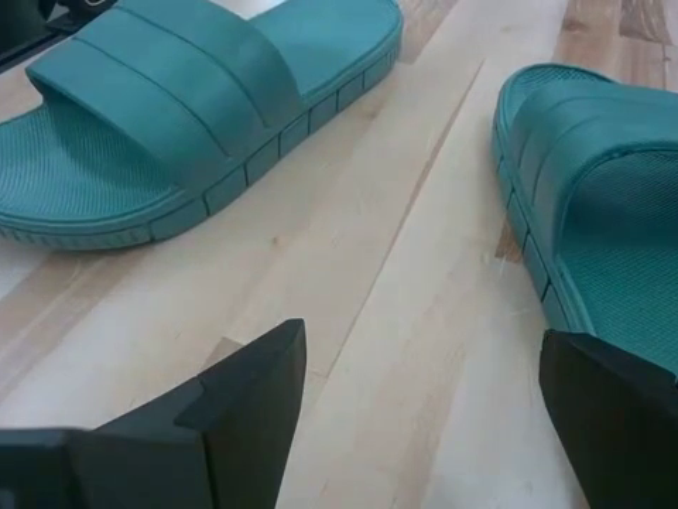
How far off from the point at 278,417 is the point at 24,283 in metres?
0.16

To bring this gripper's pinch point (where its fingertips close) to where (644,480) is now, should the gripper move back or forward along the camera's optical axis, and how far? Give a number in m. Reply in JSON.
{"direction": "back", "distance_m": 0.043}

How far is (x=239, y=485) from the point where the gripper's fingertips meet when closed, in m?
0.05

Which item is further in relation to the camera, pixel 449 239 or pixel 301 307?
pixel 449 239

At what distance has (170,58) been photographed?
20.0cm

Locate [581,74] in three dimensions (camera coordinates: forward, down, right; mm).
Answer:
(243, -100, 134)

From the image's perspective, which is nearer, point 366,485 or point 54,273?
point 366,485

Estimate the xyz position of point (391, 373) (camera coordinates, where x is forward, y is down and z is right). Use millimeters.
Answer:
(166, 43, 20)

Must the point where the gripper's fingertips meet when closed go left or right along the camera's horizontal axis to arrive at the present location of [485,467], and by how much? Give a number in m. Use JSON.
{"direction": "right", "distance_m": 0.027}

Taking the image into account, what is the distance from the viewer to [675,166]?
7.70 inches

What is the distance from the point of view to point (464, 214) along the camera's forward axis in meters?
0.22

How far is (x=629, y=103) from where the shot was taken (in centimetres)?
16.8

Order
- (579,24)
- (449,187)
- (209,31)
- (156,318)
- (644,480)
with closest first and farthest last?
(644,480) < (156,318) < (209,31) < (449,187) < (579,24)

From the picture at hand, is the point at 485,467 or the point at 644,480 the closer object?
the point at 644,480

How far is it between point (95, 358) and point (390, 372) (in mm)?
108

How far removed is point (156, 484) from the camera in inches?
1.93

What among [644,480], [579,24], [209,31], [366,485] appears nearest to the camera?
[644,480]

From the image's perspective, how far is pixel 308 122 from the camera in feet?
0.81

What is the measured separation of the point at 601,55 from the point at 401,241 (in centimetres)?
23.9

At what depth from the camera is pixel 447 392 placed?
6.32 inches

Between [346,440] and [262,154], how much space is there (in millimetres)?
139

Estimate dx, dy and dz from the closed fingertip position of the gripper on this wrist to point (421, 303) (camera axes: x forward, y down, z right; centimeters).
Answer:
(7.7, 0.1, 1.4)

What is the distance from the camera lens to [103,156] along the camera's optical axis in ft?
0.71

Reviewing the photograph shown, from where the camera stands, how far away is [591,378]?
78 millimetres

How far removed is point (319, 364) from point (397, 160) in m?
0.12

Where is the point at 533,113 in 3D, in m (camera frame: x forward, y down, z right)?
(0.192, -0.061, 0.084)

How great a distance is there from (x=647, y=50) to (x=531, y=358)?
0.961 feet
